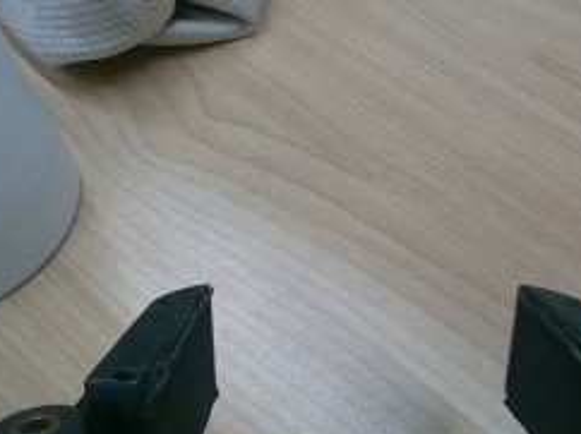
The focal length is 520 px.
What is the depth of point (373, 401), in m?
0.14
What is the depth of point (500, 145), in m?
0.18
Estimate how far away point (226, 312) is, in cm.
15.1
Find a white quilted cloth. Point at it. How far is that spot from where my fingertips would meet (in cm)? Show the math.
Where the fingertips would meet: at (359, 317), depth: about 11.2 cm
White quilted cloth: at (73, 29), depth: about 17.8 cm
Ahead = object depth - fingertip depth = 17.8 - 11.2 = 6.6 cm
Right of the fingertips: about -9.3 cm
Down from the fingertips: about -9.5 cm
Straight-line distance = sqrt(ahead^2 + right^2 + down^2) = sqrt(6.6^2 + (-9.3)^2 + (-9.5)^2) = 14.8 cm
